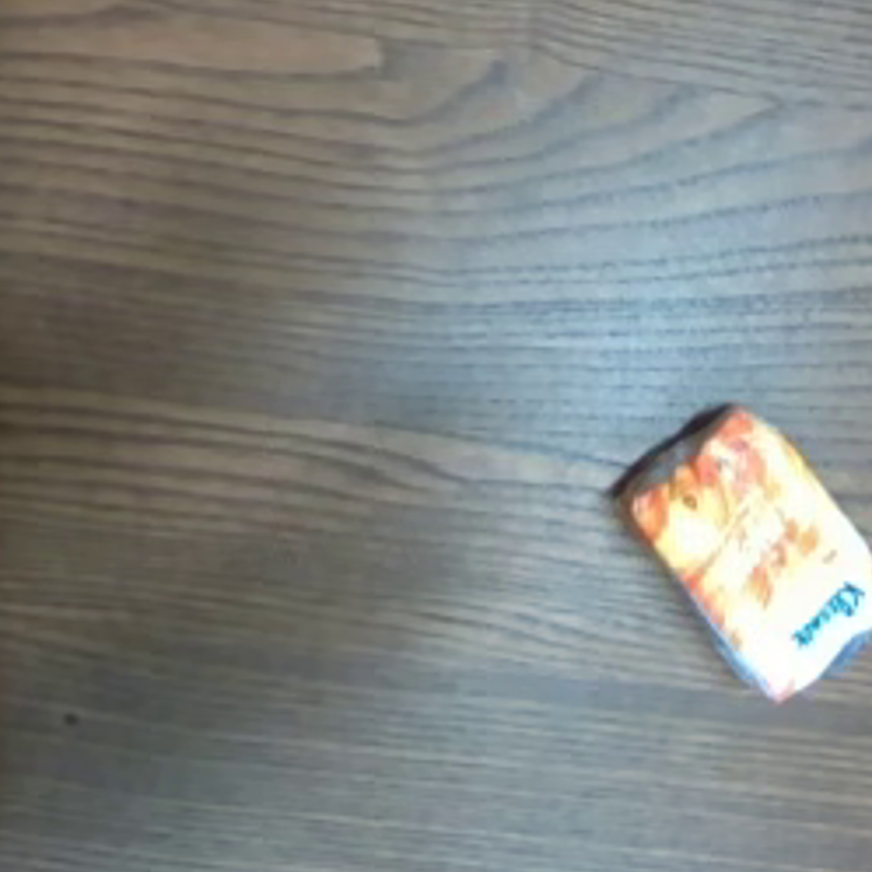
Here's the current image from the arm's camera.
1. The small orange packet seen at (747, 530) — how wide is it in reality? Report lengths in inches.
2.0
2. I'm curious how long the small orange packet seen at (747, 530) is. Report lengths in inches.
3.1
